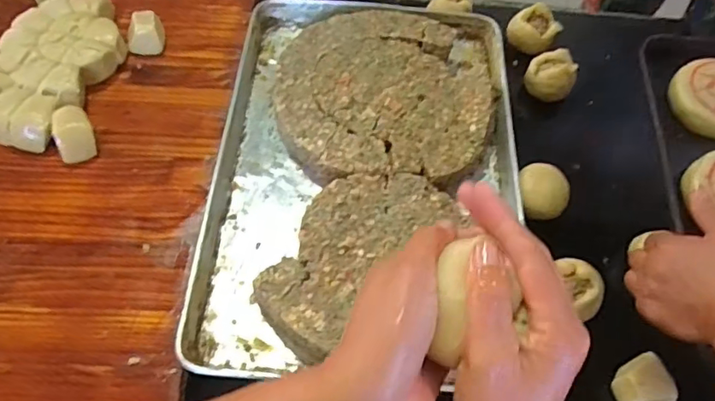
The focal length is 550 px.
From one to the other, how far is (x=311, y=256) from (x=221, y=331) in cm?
13.7

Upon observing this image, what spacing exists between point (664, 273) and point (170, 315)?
0.511 metres

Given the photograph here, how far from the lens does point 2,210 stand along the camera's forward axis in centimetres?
68.0

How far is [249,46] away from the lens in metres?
0.839

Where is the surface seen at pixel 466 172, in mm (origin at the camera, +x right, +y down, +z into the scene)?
(157, -41, 786)

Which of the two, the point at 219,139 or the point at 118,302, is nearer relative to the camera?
the point at 118,302

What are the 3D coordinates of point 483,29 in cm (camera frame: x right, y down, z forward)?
(20.9, -28.4, 90.3)

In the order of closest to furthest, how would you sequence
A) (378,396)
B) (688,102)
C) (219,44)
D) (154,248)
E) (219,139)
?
1. (378,396)
2. (688,102)
3. (154,248)
4. (219,139)
5. (219,44)

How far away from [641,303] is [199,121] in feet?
1.930

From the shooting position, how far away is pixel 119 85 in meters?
0.790

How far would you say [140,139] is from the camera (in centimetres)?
74.7

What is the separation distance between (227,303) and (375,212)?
0.213 m

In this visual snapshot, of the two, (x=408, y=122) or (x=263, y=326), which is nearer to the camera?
(x=263, y=326)

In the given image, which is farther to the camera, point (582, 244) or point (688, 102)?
point (582, 244)

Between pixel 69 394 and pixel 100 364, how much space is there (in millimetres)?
39

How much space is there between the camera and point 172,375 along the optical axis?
23.51 inches

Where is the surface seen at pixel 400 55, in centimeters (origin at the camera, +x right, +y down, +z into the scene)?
(6.6, -22.2, 83.0)

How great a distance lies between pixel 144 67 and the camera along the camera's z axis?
812 millimetres

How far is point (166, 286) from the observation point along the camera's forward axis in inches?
25.55

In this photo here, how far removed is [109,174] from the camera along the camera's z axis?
71.4cm

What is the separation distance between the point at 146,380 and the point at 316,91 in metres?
0.431

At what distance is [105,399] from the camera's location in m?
0.577

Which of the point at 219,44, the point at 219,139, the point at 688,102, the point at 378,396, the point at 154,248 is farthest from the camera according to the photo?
the point at 219,44
